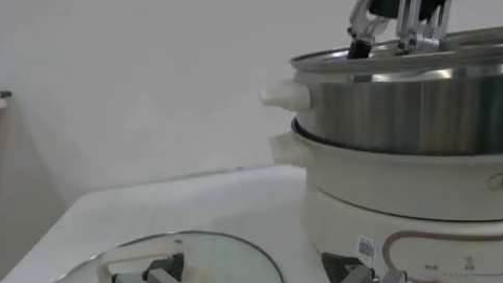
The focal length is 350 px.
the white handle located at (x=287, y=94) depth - 33 centimeters.
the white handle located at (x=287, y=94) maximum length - 5 centimeters.
